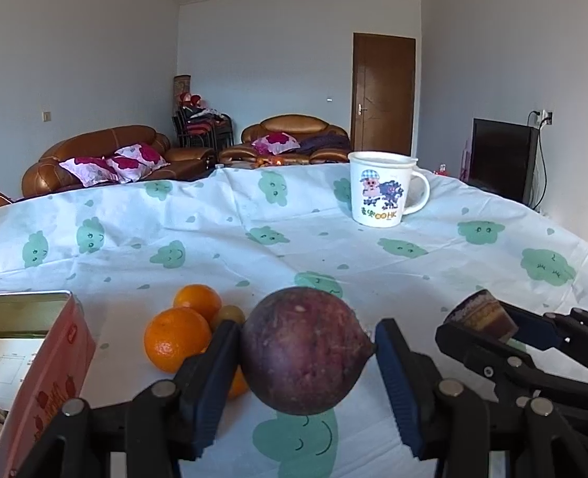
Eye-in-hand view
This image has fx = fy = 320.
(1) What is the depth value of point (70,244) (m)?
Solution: 0.365 metres
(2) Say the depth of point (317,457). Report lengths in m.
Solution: 0.139 metres
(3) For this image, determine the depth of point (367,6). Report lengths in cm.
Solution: 357.2 centimetres
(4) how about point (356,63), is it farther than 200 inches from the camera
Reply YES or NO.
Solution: NO
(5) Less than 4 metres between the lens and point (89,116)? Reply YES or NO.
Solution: YES
